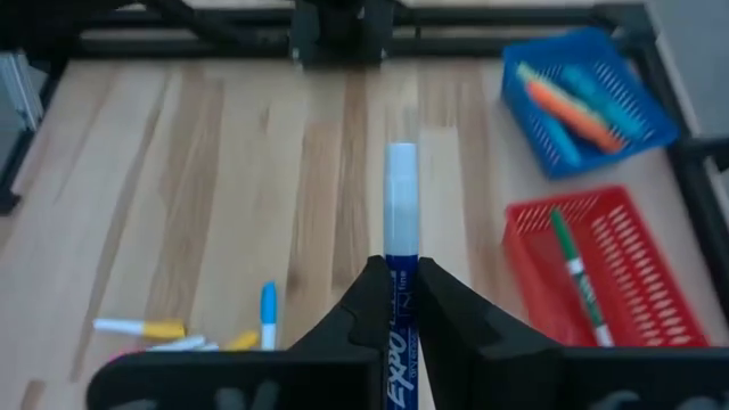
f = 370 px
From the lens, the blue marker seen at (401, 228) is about 4.0 in away.
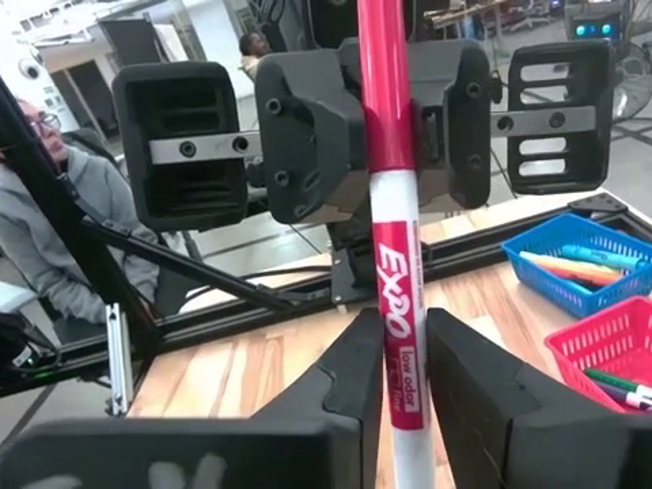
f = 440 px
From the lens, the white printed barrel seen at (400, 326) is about 4.0 in away.
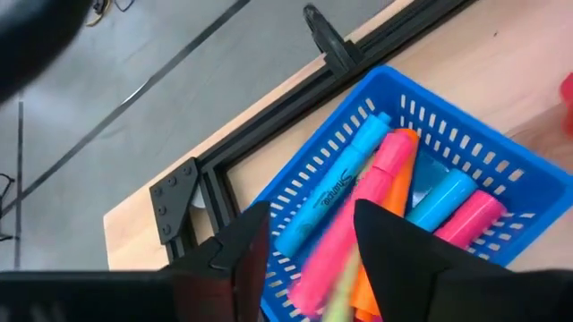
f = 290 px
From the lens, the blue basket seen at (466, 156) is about 6.3 in away.
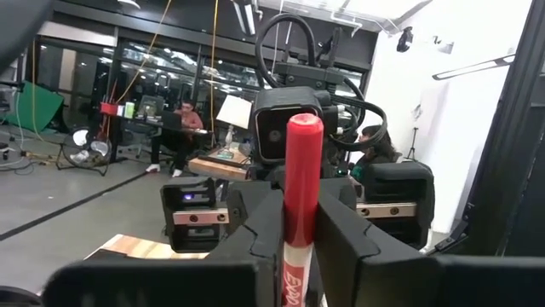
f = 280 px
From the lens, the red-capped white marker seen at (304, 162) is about 3.2 in away.
